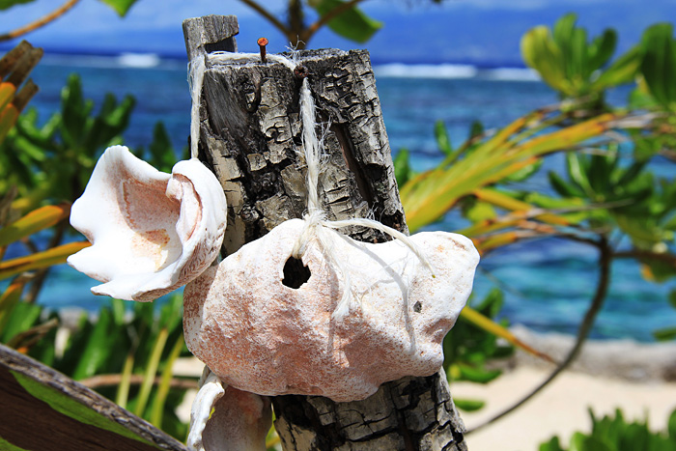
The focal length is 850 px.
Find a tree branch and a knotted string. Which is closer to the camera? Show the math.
Tree branch: pixel (580, 332), depth ≈ 90.3 cm
Knotted string: pixel (312, 164), depth ≈ 45.6 cm
Depths: 45.6 < 90.3
Answer: knotted string
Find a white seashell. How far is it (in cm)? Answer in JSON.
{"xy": [305, 321], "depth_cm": 44.1}
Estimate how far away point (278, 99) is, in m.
0.457
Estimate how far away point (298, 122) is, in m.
0.462
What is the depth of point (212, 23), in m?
0.474
